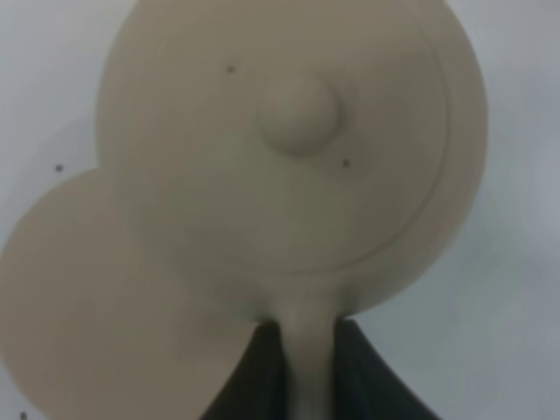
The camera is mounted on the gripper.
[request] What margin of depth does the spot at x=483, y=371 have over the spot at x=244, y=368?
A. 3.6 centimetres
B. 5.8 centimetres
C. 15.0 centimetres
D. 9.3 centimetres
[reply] C
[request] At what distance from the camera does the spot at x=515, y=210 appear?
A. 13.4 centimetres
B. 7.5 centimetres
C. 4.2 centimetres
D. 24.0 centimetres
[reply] D
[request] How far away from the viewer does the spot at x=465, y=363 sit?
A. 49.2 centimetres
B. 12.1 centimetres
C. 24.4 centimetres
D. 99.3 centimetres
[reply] C
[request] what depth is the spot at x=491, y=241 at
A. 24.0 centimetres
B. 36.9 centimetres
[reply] A
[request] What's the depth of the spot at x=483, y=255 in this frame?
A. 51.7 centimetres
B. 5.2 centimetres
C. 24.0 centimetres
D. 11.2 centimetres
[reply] C
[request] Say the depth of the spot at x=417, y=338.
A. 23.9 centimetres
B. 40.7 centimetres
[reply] A
